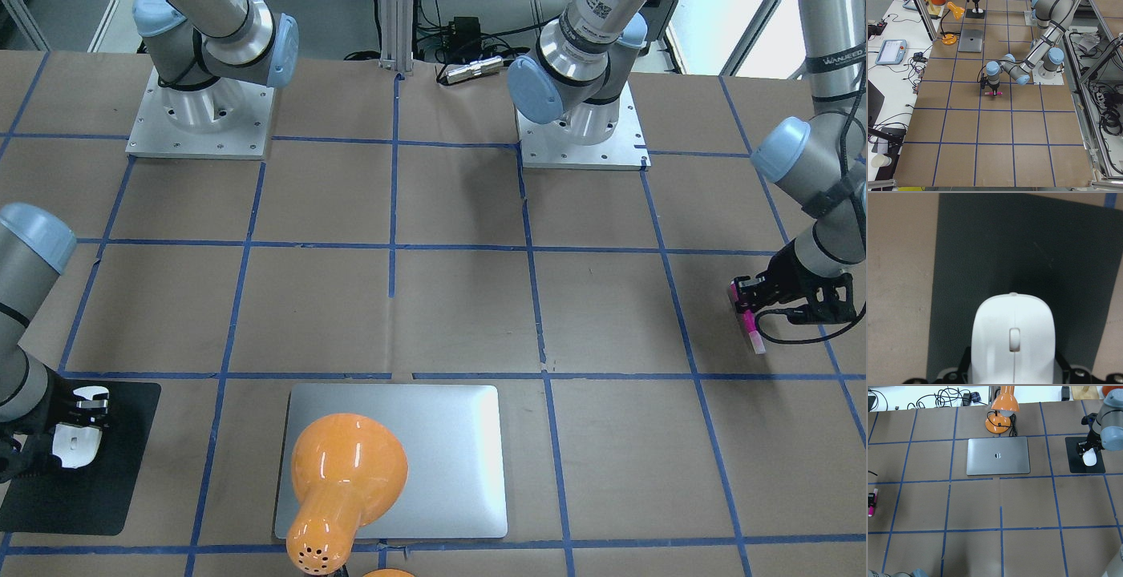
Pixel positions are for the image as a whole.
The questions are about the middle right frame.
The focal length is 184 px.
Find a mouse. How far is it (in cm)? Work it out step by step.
Position in the image: (1014, 340)
Endpoints: (971, 338), (1054, 338)
Apparent span = 1054 - 971 = 83 px
Physical span: about 5.6 cm
Depth = focal length * physical span / apparent span = 184 * 5.6 / 83 = 12.4 cm
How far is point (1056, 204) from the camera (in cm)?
15.3
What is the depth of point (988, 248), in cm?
15.7
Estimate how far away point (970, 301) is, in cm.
16.6
